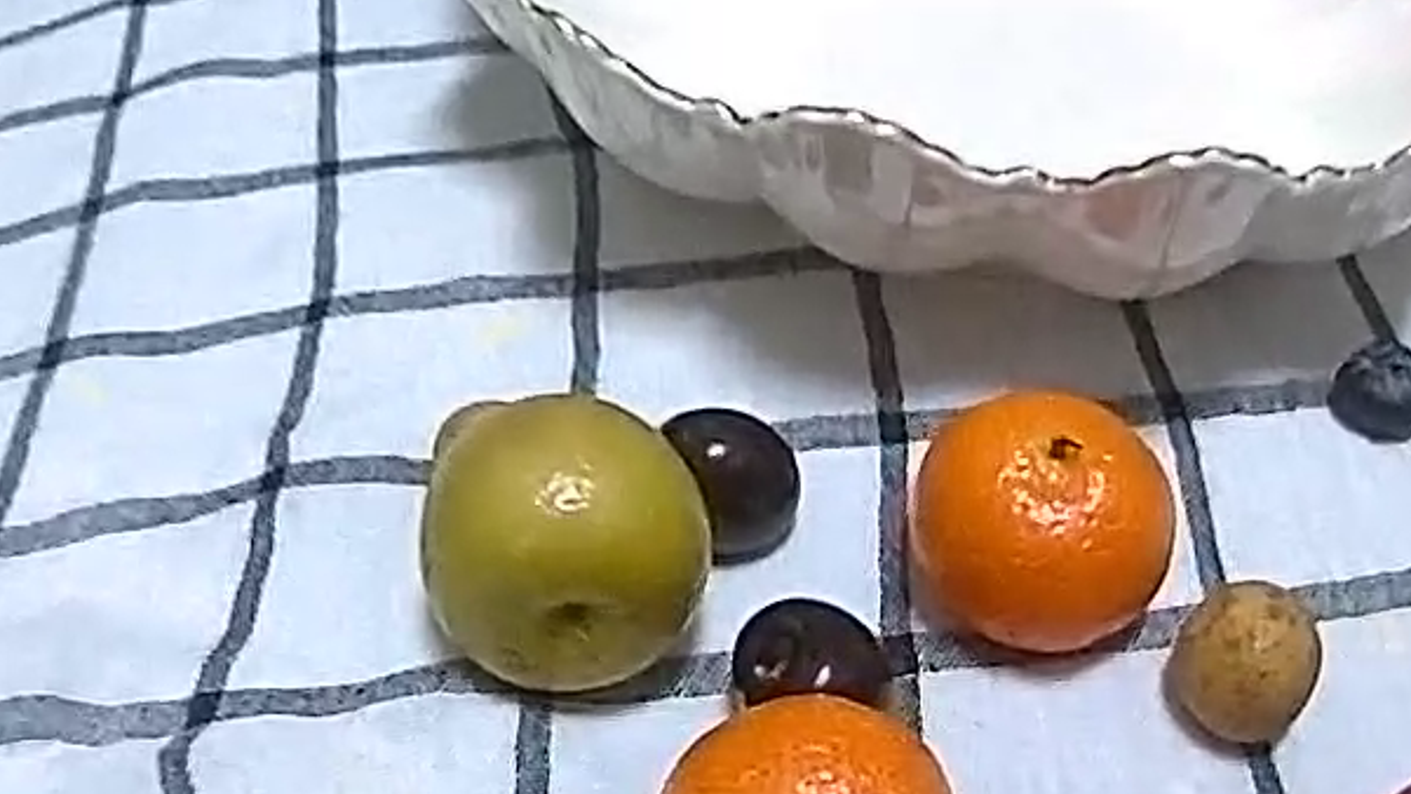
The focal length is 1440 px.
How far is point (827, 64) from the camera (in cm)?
35.9
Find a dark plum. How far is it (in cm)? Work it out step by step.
Position in the image: (736, 482)
Edges: (711, 407), (774, 551)
Size in pixels = sqrt((774 - 711)**2 + (551 - 407)**2) = 157 px
Actual size ~ 2.8 cm
Distance from the camera = focal length * actual size / size in pixels = 1440 * 2.8 / 157 = 25.7 cm
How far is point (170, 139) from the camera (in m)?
0.365
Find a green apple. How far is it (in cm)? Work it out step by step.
Position in the image: (564, 541)
Edges: (564, 393), (564, 696)
Size in pixels = 696 - 393 = 303 px
Actual size ~ 4.9 cm
Distance from the camera = focal length * actual size / size in pixels = 1440 * 4.9 / 303 = 23.3 cm
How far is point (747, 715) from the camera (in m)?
0.199
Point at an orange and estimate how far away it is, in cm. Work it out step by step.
Position in the image: (1041, 517)
Edges: (1042, 388), (1042, 658)
Size in pixels = 658 - 388 = 270 px
Actual size ~ 4.5 cm
Distance from the camera = focal length * actual size / size in pixels = 1440 * 4.5 / 270 = 24.0 cm
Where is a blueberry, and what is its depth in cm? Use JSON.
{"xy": [1381, 388], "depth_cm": 25.8}
